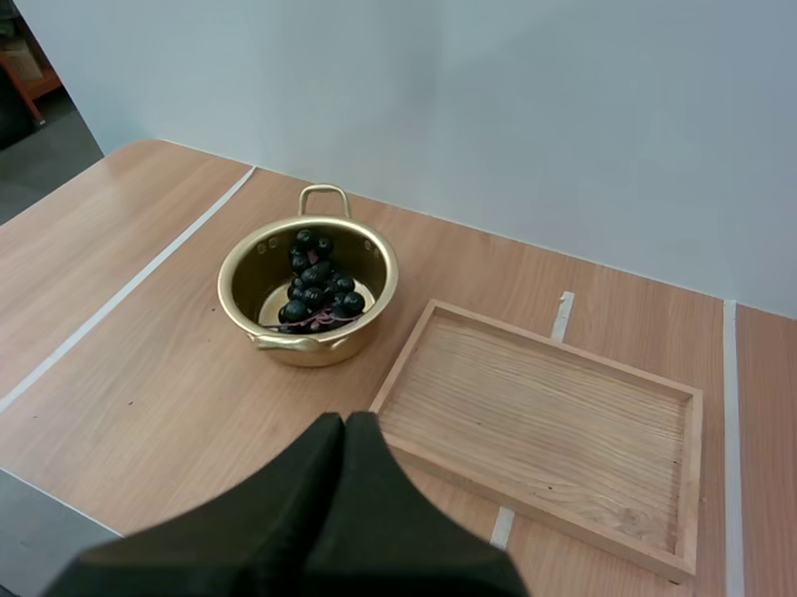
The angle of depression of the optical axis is 49 deg.
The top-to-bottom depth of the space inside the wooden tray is 16mm.
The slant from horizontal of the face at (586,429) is 0 deg.
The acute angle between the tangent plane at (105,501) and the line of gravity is 90 deg.
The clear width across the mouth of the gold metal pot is 155mm.
